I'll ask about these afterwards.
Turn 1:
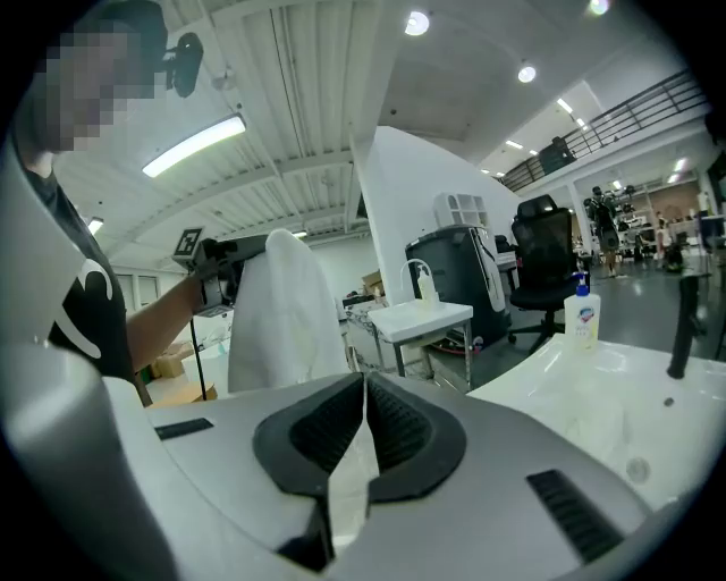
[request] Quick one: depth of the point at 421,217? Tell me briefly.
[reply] The depth of the point at 421,217 is 253 centimetres.
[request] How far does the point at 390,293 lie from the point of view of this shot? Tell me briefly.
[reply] The depth of the point at 390,293 is 165 centimetres.
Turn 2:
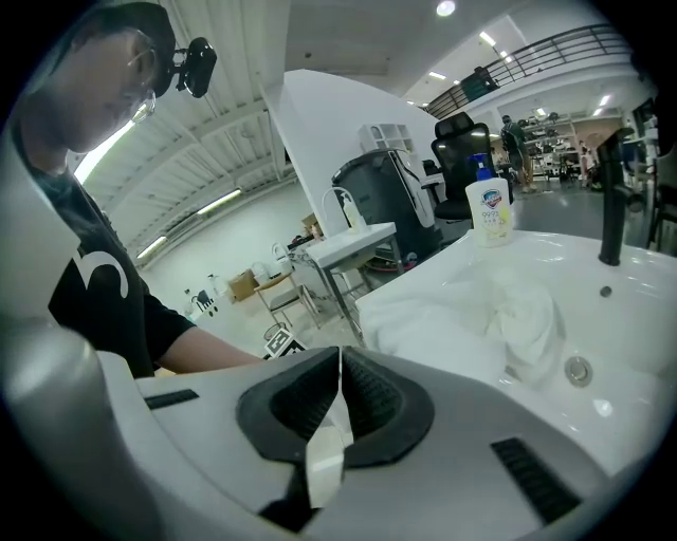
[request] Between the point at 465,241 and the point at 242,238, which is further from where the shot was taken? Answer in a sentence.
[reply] Of the point at 242,238 and the point at 465,241, the more distant from the viewpoint is the point at 242,238.
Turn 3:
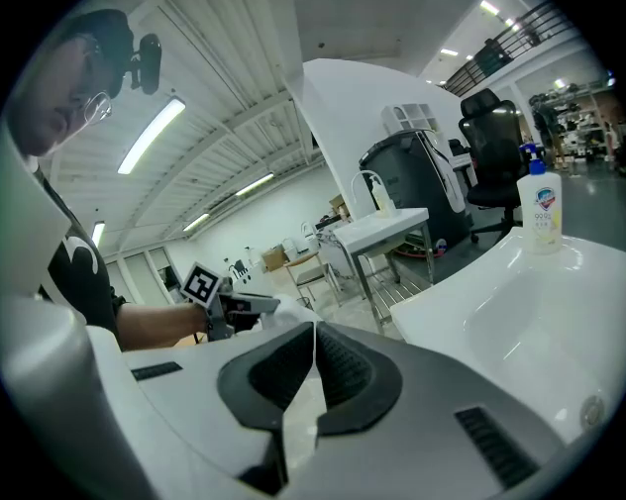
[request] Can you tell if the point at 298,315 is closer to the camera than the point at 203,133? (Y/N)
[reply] Y
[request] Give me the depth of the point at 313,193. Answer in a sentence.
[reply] The distance between the lens and the point at 313,193 is 451 centimetres.
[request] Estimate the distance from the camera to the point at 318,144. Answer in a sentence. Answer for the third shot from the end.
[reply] In camera coordinates, the point at 318,144 has a depth of 178 centimetres.
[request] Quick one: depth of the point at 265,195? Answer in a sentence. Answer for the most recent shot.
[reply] Looking through the camera, the point at 265,195 is about 454 centimetres away.
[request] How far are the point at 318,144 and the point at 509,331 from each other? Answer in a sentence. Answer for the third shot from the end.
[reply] Measured point to point, the point at 318,144 and the point at 509,331 are 295 centimetres apart.
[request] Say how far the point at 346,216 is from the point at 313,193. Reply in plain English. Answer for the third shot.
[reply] Straight-line distance, the point at 346,216 to the point at 313,193: 309 centimetres.
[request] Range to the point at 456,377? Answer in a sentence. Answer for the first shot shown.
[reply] In camera coordinates, the point at 456,377 has a depth of 104 centimetres.
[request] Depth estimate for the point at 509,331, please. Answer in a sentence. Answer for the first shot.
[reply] The photo places the point at 509,331 at a depth of 119 centimetres.
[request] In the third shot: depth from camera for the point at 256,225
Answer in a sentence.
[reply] Seen from the camera, the point at 256,225 lies at a depth of 474 centimetres.
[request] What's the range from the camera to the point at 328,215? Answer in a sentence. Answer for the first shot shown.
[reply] The camera sees the point at 328,215 at a depth of 364 centimetres.
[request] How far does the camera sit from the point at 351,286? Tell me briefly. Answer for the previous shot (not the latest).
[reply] The point at 351,286 sits 179 centimetres from the camera.
